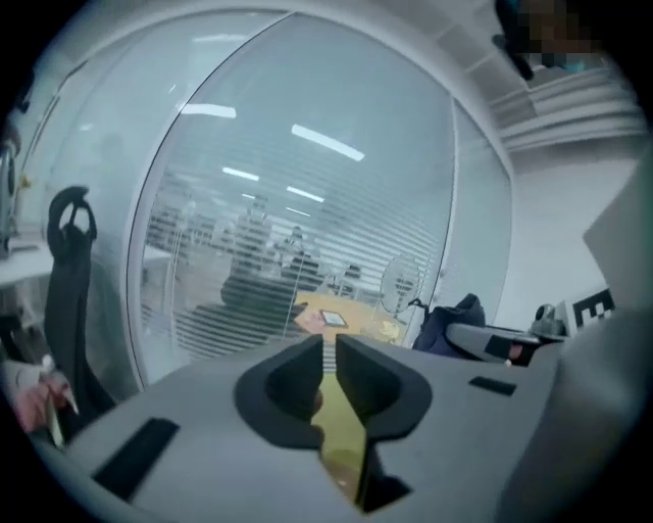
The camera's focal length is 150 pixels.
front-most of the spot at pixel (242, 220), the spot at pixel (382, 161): The spot at pixel (242, 220)
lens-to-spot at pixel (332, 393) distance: 36.0cm
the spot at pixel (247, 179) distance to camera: 35.8cm
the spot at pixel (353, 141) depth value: 42.0cm
